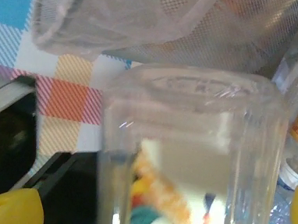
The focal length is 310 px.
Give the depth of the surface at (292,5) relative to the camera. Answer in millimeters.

311 mm

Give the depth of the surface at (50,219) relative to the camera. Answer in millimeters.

150 mm

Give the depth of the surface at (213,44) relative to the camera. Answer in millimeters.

303 mm

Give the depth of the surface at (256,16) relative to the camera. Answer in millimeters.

294 mm

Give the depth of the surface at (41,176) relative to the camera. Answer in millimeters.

167 mm

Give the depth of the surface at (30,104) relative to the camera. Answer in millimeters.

122 mm

